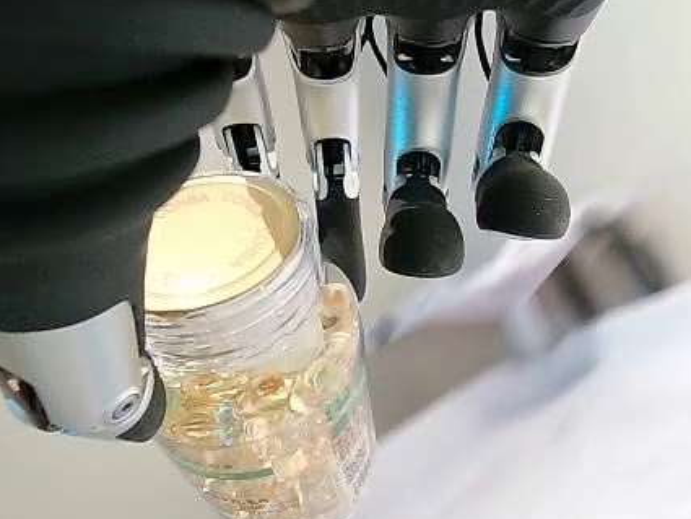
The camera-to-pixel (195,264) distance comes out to 9 centimeters.
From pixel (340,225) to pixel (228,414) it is 6 centimeters.
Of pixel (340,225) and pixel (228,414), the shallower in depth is pixel (228,414).
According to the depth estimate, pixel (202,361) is 10 centimeters from the camera.
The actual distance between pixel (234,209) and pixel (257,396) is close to 4 centimeters.
